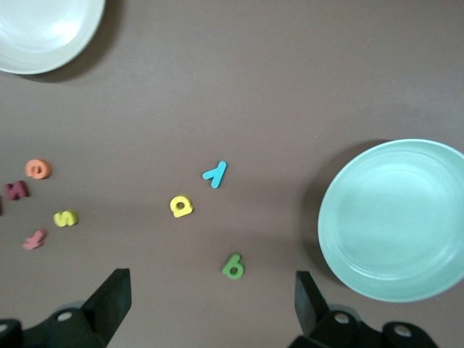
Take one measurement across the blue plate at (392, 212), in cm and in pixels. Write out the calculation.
Physical span ≈ 19.5 cm
Opposite edges: (391, 141), (391, 301)
Apparent span = 301 − 141 = 160 px
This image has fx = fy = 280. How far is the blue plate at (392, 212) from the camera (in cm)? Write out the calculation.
Depth = focal length × physical span ÷ apparent span = 280 × 19.5 ÷ 160 = 34.1 cm
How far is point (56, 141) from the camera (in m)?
0.356
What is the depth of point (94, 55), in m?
0.338
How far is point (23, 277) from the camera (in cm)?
38.8
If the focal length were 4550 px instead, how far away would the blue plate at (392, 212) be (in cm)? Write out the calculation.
Depth = focal length × physical span ÷ apparent span = 4550 × 19.5 ÷ 160 = 554.5 cm
